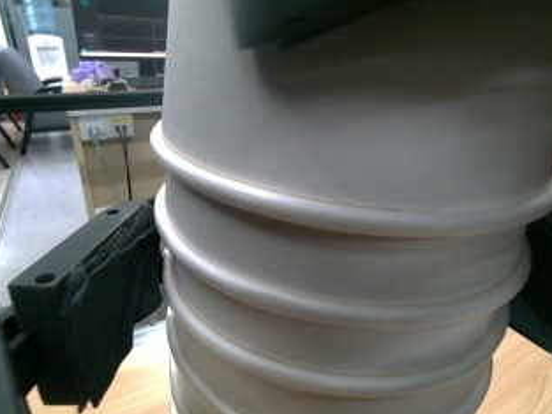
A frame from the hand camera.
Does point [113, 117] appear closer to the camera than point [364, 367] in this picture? no
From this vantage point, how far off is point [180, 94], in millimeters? 61 mm
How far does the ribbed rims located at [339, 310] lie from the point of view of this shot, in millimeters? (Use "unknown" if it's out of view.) 54 mm
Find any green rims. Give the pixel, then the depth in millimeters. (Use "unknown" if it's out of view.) unknown
